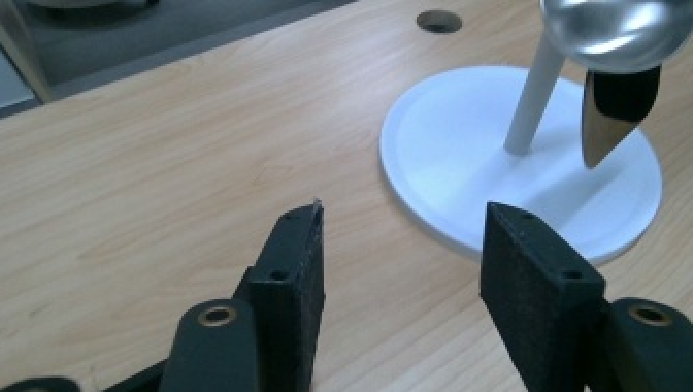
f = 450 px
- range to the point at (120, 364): 251 mm
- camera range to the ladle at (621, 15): 185 mm
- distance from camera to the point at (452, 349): 252 mm
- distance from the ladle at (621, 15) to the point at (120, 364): 303 mm
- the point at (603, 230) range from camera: 292 mm
